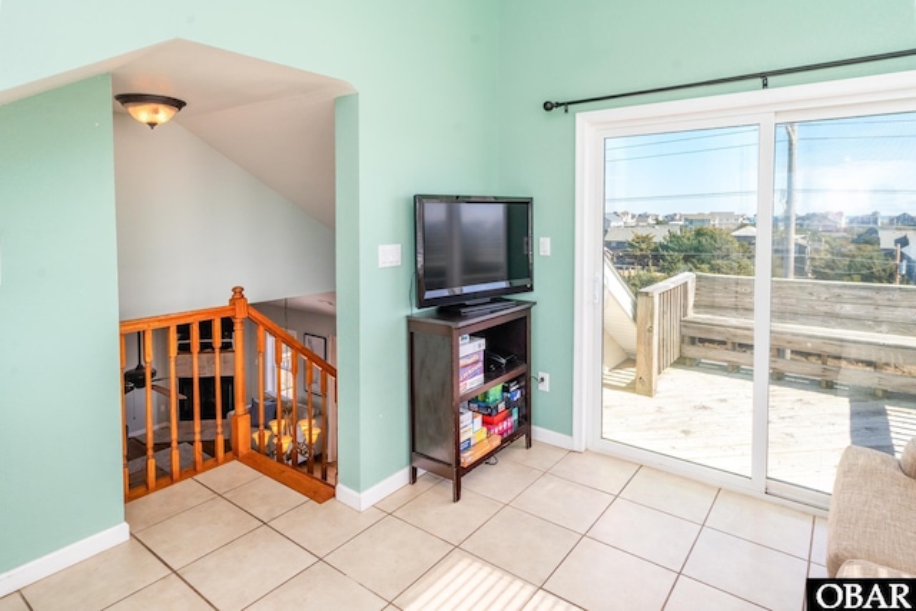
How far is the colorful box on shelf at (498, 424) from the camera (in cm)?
320.7
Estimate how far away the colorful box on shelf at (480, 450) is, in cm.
298.9
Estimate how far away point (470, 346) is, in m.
2.936
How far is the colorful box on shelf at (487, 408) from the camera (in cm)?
315.0
